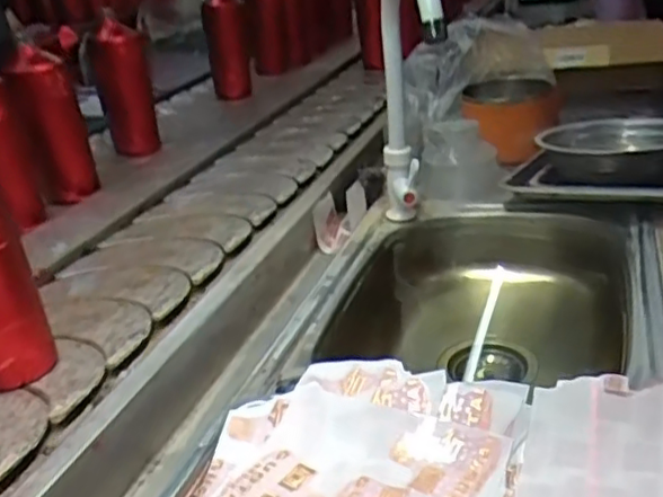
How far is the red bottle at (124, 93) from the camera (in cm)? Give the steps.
Opposite edges: (107, 11), (135, 158)
Actual size ~ 23.5 cm
Size in pixels = sqrt((135 - 107)**2 + (158 - 11)**2) = 150 px
Focal length ~ 720 px
Depth = focal length * actual size / size in pixels = 720 * 23.5 / 150 = 112.8 cm
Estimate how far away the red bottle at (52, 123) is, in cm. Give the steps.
Opposite edges: (21, 42), (79, 201)
Actual size ~ 22.6 cm
Size in pixels = sqrt((79 - 21)**2 + (201 - 42)**2) = 169 px
Depth = focal length * actual size / size in pixels = 720 * 22.6 / 169 = 96.3 cm
